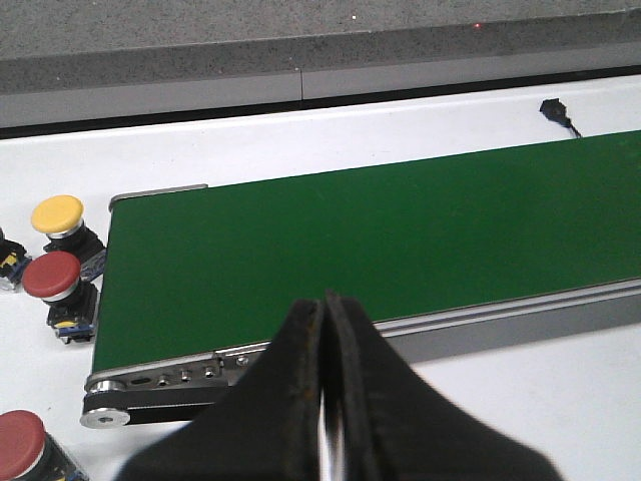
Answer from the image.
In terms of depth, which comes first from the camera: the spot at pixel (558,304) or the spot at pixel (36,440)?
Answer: The spot at pixel (36,440)
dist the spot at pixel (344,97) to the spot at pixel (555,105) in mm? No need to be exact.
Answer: 244 mm
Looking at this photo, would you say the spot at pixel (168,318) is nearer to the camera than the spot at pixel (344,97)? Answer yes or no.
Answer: Yes
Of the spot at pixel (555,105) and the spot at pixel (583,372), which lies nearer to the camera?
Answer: The spot at pixel (583,372)
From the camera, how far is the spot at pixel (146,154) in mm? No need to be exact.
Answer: 540 mm
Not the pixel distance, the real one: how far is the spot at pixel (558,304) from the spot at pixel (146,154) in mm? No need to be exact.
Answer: 426 mm
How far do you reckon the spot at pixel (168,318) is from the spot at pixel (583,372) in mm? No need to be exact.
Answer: 308 mm
